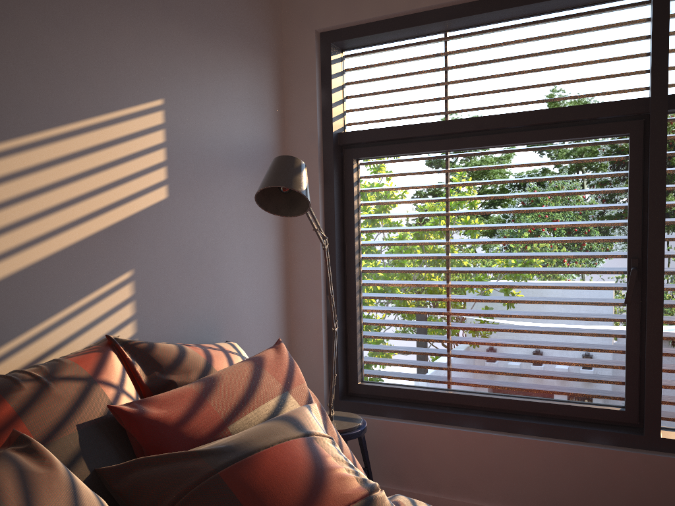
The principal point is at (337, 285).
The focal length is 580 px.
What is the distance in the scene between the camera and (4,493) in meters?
1.06

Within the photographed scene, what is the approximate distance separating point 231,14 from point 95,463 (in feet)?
6.64

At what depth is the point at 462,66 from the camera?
2754 millimetres

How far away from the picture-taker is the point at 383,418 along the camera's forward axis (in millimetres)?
2934

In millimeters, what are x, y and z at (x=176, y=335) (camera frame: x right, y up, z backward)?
(-638, -198, -2320)

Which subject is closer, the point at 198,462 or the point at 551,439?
the point at 198,462

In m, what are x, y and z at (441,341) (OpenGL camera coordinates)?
(0.52, -0.28, -2.91)

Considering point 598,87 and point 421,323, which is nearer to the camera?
point 598,87

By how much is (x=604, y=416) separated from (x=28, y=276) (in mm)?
2323

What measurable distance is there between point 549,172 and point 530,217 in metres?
0.22

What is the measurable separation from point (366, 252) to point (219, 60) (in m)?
1.16

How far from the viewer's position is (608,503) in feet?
8.06

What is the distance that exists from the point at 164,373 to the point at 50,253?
1.68ft

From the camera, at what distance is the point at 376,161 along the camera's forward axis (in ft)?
9.80

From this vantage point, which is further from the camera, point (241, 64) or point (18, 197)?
point (241, 64)

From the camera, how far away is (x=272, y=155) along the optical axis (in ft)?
9.55

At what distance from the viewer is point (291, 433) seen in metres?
1.51

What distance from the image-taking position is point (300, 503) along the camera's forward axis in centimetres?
130

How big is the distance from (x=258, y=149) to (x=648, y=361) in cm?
196

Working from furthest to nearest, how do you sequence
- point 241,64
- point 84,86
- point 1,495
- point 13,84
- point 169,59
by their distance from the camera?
point 241,64, point 169,59, point 84,86, point 13,84, point 1,495

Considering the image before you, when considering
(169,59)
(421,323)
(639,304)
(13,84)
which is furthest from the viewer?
(421,323)

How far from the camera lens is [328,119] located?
2953mm

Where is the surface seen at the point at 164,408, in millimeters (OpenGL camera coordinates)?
(-467, -334, -1576)
